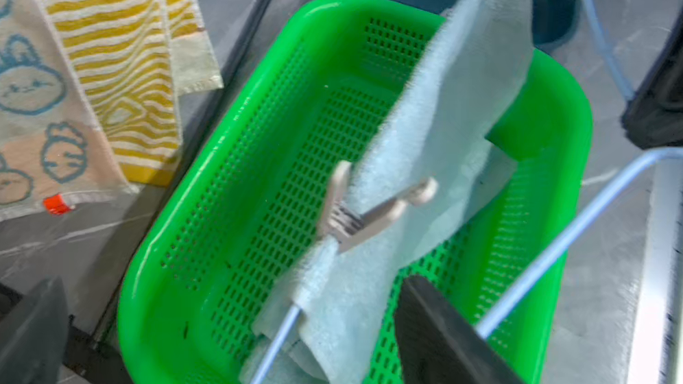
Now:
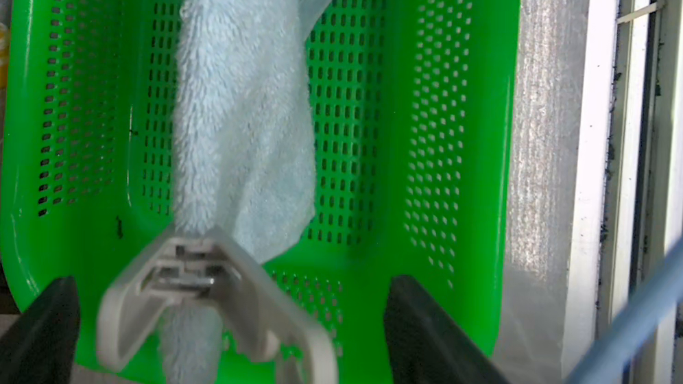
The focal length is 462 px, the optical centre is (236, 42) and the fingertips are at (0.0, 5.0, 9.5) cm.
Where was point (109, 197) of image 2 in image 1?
[190, 301]
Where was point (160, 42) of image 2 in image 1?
[276, 209]
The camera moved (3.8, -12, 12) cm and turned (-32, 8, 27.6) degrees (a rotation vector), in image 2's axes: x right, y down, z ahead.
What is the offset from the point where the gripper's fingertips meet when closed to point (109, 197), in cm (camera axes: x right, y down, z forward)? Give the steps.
Match in image 1: (190, 301)
Lens distortion: small
Without the rotation = (190, 301) rotated by (32, -8, -27.6) degrees = (188, 37)
Shift in y = 37 - 197 = -160 px
Pixels from centre = 37 - 42 = -5 px
Depth = (focal length * move down - pixels from centre * move ahead) / shift = (462 * (-12) - (-5) * 12) / (-160) = (-5544 - (-60)) / (-160) = -5484 / (-160) = 34.3 cm
Right of the camera ≈ -9.4 cm
Down from the camera ≈ 10.8 cm
From the fingertips = (right, down, depth) - fingertips = (-9.4, 10.8, 34.3) - (0.0, 5.0, 9.5) = (-9.4, 5.8, 24.8) cm
Is that point where the fingertips would close? no
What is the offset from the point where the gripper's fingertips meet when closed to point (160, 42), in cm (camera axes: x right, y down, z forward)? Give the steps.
Match in image 1: (276, 209)
Lens distortion: small, but non-square pixels can throw off triangulation
Depth ≈ 34.8 cm
Right of the camera = (x - centre x) * depth / focal length = (160 - 236) * 34.8 / 462 = -5.7 cm
Down from the camera = (y - centre y) * depth / focal length = (42 - 42) * 34.8 / 462 = 0.0 cm
From the fingertips = (right, down, depth) - fingertips = (-5.7, 0.0, 34.8) - (0.0, 5.0, 9.5) = (-5.7, -5.0, 25.3) cm
Is that point where the fingertips would close? no
